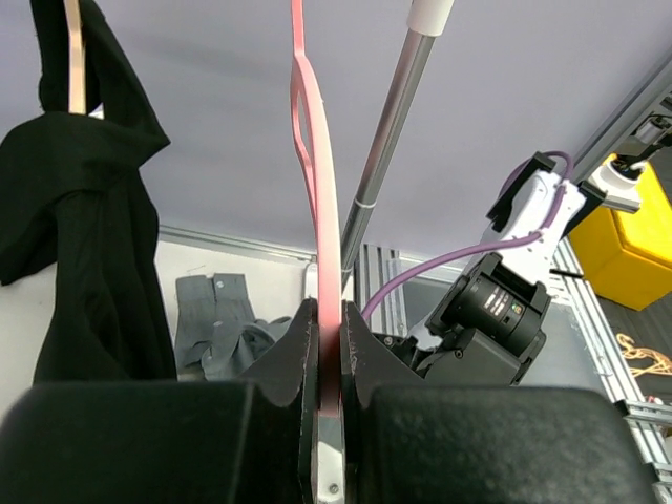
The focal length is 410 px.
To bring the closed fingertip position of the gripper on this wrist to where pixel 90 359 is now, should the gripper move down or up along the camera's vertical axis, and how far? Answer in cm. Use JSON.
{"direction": "down", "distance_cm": 3.4}

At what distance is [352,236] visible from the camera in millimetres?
431

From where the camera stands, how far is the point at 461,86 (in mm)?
602

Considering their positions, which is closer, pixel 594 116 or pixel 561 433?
pixel 561 433

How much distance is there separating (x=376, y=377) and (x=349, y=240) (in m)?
0.358

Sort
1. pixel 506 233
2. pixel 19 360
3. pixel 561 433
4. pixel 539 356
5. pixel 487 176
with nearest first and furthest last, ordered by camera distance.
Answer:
pixel 561 433
pixel 506 233
pixel 19 360
pixel 487 176
pixel 539 356

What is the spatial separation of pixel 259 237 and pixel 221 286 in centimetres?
17.5

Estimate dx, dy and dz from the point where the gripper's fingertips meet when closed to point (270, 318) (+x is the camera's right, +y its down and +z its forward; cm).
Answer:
(-11.3, 8.9, 55.4)

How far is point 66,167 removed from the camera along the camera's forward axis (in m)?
0.210

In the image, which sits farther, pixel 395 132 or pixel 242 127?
pixel 242 127

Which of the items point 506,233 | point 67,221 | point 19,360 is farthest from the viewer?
point 19,360

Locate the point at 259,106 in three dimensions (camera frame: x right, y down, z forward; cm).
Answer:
(-12.1, -23.2, 63.5)

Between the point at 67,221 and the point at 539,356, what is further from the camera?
the point at 539,356

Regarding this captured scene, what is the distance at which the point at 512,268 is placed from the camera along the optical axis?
0.359m

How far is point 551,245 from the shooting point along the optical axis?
15.44 inches

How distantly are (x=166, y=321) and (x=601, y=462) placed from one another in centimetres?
48.2

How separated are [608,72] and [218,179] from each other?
639mm

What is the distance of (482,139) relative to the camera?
668 mm

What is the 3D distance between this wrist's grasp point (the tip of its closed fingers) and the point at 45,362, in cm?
16.0

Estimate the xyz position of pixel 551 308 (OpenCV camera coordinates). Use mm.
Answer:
(477, 117, 904)

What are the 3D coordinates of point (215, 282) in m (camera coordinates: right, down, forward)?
(-0.212, 0.047, 0.712)

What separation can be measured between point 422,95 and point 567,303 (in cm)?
61.9

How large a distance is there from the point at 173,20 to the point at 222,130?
170mm

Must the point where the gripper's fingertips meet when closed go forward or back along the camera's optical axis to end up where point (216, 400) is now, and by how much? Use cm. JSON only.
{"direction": "back", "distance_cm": 10.9}

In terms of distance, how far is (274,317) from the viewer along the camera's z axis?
0.707 m

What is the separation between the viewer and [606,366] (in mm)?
833

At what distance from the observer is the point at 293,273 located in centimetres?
77.9
